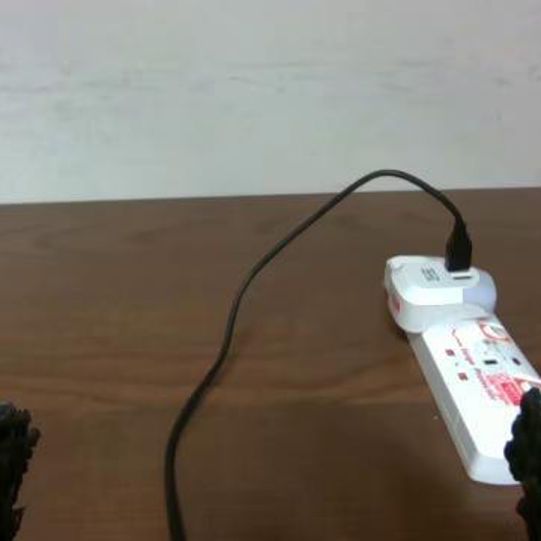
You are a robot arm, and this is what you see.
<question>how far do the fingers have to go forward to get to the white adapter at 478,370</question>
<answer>18.1 centimeters</answer>
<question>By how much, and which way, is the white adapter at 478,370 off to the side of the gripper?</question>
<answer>right 13.7 centimeters</answer>
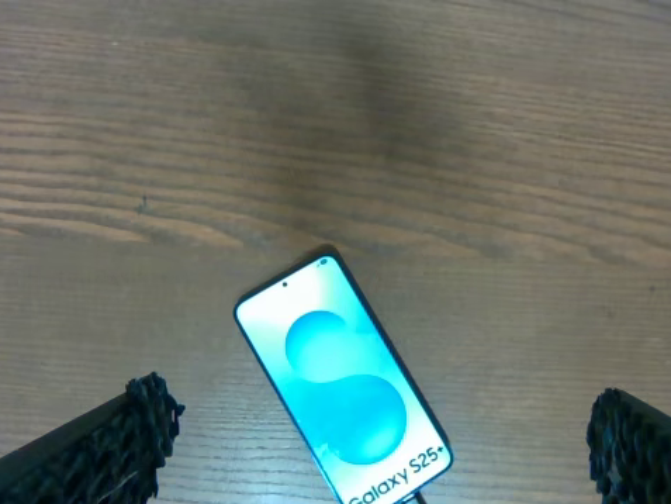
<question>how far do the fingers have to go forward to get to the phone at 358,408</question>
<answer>14.1 centimeters</answer>
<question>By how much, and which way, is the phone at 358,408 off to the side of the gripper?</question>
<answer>left 1.5 centimeters</answer>
